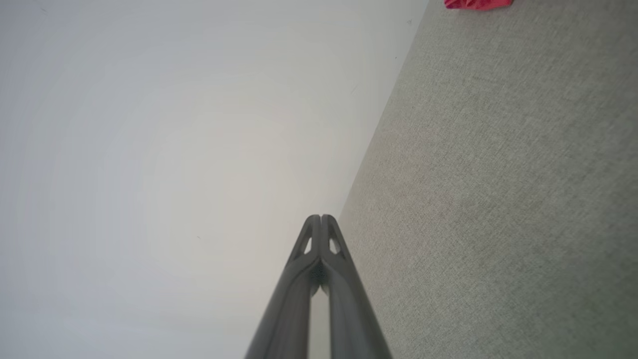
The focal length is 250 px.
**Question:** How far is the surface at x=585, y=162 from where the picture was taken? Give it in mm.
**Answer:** 110 mm

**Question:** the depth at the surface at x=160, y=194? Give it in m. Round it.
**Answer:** 0.60 m

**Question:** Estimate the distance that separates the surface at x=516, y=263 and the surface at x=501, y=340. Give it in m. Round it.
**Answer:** 0.05 m

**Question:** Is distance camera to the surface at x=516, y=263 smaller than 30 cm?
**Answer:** yes

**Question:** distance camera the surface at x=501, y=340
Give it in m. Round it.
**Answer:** 0.13 m

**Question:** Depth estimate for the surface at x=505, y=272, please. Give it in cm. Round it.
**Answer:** 14 cm

